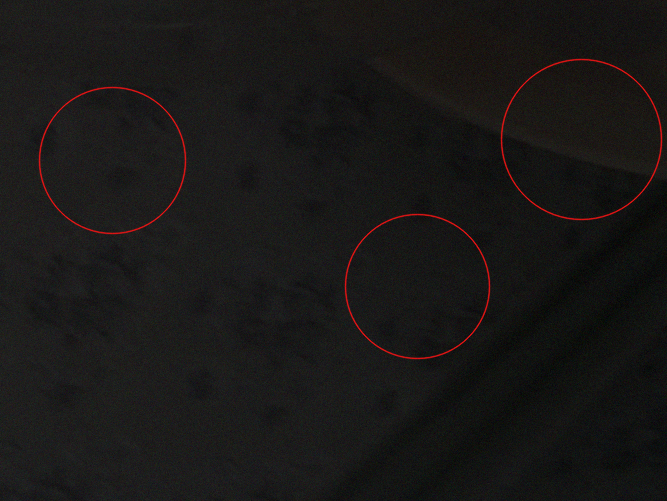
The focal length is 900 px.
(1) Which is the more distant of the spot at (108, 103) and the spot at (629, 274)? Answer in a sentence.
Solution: That's the spot at (629, 274).
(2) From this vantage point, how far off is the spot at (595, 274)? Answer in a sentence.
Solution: I'd estimate 0.445 metres.
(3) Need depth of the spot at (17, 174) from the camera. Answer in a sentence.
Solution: The depth is 0.326 metres.
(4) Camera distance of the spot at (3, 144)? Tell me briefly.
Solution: Depth: 0.324 metres.
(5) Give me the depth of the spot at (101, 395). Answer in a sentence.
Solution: It's roughly 0.342 metres from the lens.
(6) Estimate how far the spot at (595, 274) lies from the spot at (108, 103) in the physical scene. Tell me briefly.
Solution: Somewhere around 0.242 metres.
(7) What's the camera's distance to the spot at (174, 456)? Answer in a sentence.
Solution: The camera is 0.355 metres from the spot at (174, 456).
